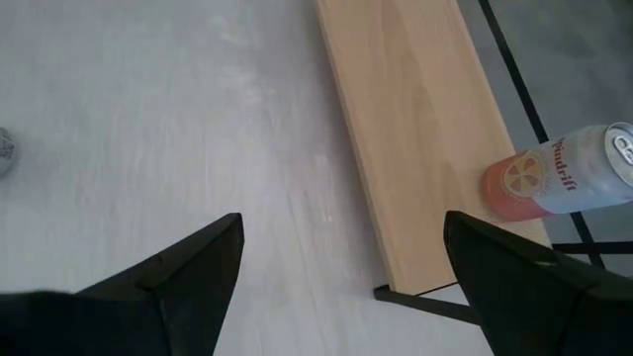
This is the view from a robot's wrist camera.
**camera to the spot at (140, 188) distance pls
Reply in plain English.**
It's 30.1 cm away.

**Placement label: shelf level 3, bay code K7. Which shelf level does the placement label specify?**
Level 3

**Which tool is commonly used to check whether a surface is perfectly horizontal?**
A spirit level

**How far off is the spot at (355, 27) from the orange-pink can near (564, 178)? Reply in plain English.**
My estimate is 25.4 cm.

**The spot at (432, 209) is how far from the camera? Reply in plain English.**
Somewhere near 32.0 cm.

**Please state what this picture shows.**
The picture shows a printed drink can by a light wooden board, viewed from above with a black gripper in the foreground.

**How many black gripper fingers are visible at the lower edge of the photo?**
Two gripper fingers

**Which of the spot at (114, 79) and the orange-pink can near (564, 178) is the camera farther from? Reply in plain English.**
Farther: the spot at (114, 79)

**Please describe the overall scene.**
A light wooden board with black metal supports lies beside a plain grey surface. A drink can with orange-pink and pale colouring is at the right, and a small part of a silvery object appears at the left edge. Black gripper fingers extend into the view from below.

